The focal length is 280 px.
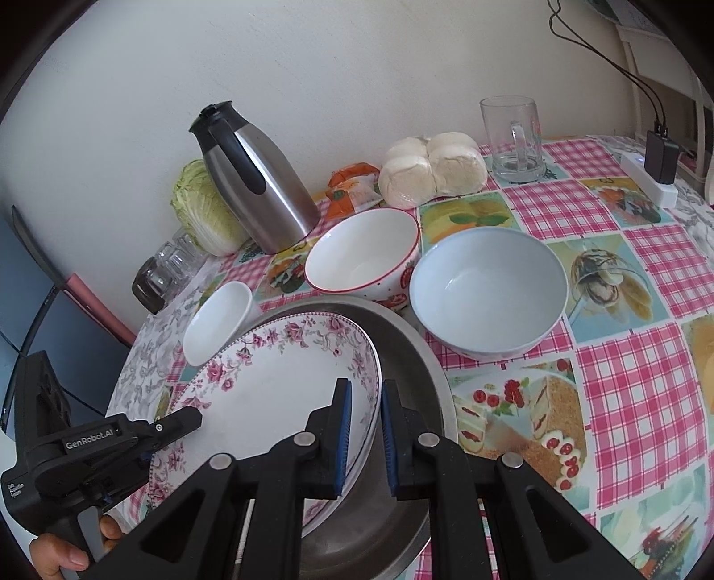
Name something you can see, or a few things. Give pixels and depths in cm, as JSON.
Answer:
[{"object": "metal basin", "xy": [415, 357], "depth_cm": 15.7}, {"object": "flowered plate", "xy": [286, 384], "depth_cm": 20.1}]

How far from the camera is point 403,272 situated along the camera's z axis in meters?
0.21

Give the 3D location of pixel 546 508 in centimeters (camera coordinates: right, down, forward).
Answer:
(4.7, 4.9, 4.4)

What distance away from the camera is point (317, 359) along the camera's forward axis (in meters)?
0.20

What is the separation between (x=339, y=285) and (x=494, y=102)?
347 mm

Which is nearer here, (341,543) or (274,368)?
(341,543)

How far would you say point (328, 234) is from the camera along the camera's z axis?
28.1cm

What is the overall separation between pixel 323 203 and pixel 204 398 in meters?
0.42

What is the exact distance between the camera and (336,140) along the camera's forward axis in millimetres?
474

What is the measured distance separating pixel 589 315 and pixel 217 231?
0.57 meters

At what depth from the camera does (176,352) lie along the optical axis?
1.327ft

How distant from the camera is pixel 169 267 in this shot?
19.91 inches

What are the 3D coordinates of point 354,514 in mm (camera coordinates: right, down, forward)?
(-5, 125, 138)

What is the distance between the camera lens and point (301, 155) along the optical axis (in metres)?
0.50

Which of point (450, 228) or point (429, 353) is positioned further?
point (450, 228)

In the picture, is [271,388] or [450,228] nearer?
[271,388]

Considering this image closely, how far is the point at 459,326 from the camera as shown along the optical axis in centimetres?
19.2

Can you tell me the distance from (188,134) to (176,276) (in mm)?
346
